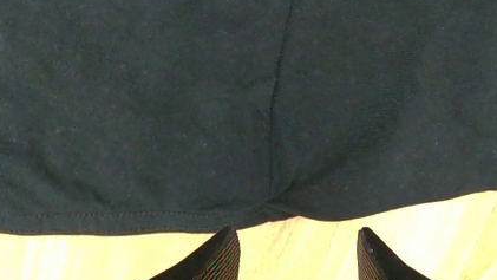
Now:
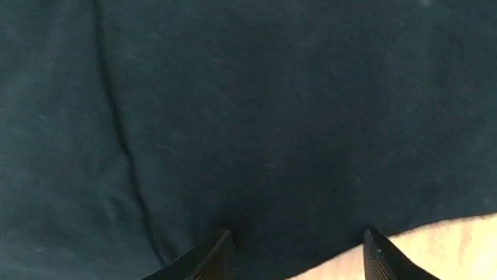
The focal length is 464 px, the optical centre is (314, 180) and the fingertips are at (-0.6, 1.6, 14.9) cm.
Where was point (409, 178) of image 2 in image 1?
[474, 148]
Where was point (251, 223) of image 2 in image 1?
[347, 159]
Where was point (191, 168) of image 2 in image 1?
[320, 100]
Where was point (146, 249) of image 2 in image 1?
[264, 157]
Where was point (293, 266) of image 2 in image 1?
[365, 208]
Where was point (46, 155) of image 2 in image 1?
[212, 63]
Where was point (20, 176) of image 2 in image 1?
[183, 76]
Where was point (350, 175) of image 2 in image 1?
[432, 137]
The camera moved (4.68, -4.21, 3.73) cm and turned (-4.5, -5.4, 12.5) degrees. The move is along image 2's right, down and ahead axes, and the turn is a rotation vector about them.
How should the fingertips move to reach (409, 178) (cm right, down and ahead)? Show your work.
Same point in image 1: (474, 148)
Lens distortion: small
With the camera's turn undone = (474, 148) rotated by (4.5, 5.4, -12.5) degrees = (511, 69)
Shift in y = 69 - 178 = -109 px
Pixels from centre = 69 - 180 = -111 px
Depth = (focal length * move down - pixels from centre * move ahead) / shift = (464 * (-4.21) - (-111) * 3.73) / (-109) = (-1953.44 - (-414.03)) / (-109) = -1539.41 / (-109) = 14.1 cm
Right of the camera = (x - centre x) * depth / focal length = (409 - 314) * 14.1 / 464 = 2.9 cm
Down from the camera = (y - centre y) * depth / focal length = (178 - 180) * 14.1 / 464 = -0.1 cm
Offset = (right, down, depth) - fingertips = (2.9, -0.1, 14.1) - (-0.6, 1.6, 14.9) = (3.5, -1.7, -0.8) cm
Between the fingers? maybe
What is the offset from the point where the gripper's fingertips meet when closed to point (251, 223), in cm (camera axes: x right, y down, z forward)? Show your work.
Same point in image 1: (347, 159)
Lens distortion: small
With the camera's turn undone = (347, 159) rotated by (4.5, 5.4, -12.5) degrees = (382, 111)
Shift in x = 382 - 251 = 131 px
Pixels from centre = 382 - 314 = 68 px
Depth = (focal length * move right - pixels from centre * move ahead) / shift = (464 * 4.68 - 68 * 3.73) / 131 = (2171.52 - 253.64) / 131 = 1917.88 / 131 = 14.6 cm
Right of the camera = (x - centre x) * depth / focal length = (251 - 314) * 14.6 / 464 = -2.0 cm
Down from the camera = (y - centre y) * depth / focal length = (223 - 180) * 14.6 / 464 = 1.4 cm
Offset = (right, down, depth) - fingertips = (-2.0, 1.4, 14.6) - (-0.6, 1.6, 14.9) = (-1.4, -0.2, -0.3) cm
Between the fingers? yes
